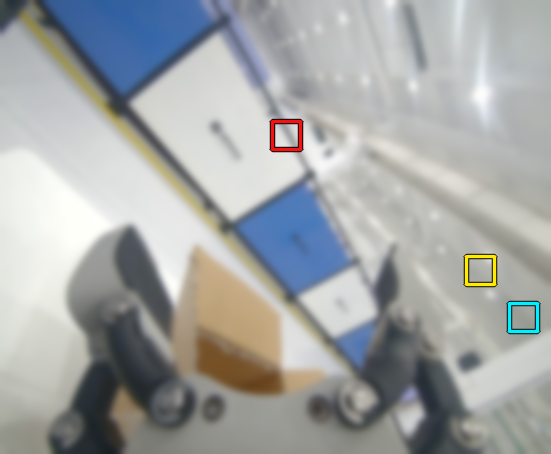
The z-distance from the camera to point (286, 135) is 8 feet.
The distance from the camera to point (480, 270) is 20 feet.
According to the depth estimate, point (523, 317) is 18 feet from the camera.
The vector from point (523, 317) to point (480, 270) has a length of 4 feet.
